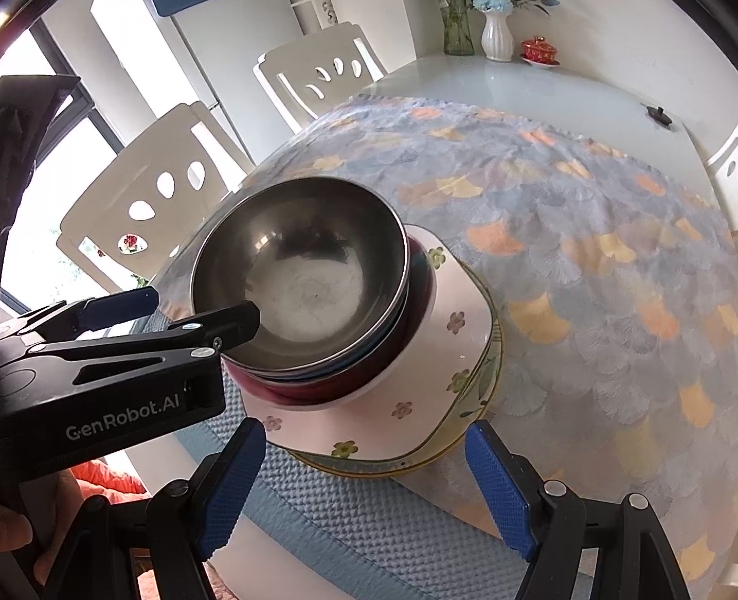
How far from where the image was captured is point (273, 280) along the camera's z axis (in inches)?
7.52

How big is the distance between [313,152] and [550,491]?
0.505 m

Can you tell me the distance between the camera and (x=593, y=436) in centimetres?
17.8

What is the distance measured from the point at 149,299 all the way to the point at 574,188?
0.442m

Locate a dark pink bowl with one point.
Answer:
[306, 392]

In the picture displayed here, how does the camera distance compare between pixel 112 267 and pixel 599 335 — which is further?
pixel 112 267

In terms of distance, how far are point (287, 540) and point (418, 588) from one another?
10.6 cm

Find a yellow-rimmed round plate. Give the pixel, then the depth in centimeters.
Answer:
(486,386), 19.7 centimeters

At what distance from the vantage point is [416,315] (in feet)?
0.483

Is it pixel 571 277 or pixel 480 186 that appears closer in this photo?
pixel 571 277

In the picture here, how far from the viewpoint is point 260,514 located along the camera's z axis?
198 mm

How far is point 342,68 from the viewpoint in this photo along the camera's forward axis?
64.8 cm

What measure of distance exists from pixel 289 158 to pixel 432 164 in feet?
0.757

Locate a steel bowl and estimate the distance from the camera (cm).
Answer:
(301, 284), 19.5 cm

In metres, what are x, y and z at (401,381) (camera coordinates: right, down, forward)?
(0.024, 0.057, 0.218)

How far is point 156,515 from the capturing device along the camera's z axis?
0.175 ft

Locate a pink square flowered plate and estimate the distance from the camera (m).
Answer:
(410, 408), 0.196 m

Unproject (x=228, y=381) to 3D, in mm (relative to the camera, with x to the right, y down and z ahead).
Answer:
(-133, 74, 270)

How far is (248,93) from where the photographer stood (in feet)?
2.740

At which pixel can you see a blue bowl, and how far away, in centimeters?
(376, 348), 13.9 centimeters

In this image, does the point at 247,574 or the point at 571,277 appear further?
the point at 571,277

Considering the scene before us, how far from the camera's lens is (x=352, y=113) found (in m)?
0.529
